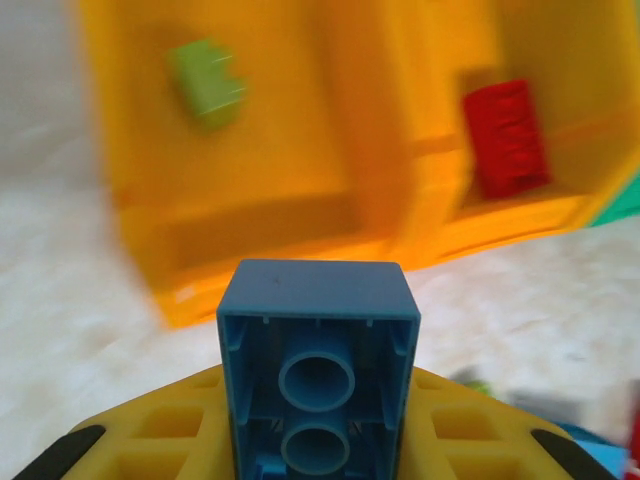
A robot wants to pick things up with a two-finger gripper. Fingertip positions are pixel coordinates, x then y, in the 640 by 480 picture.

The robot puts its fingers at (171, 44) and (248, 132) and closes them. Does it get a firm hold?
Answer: Yes

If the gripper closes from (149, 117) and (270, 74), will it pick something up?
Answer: Yes

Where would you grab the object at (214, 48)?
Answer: [[166, 109], [252, 75]]

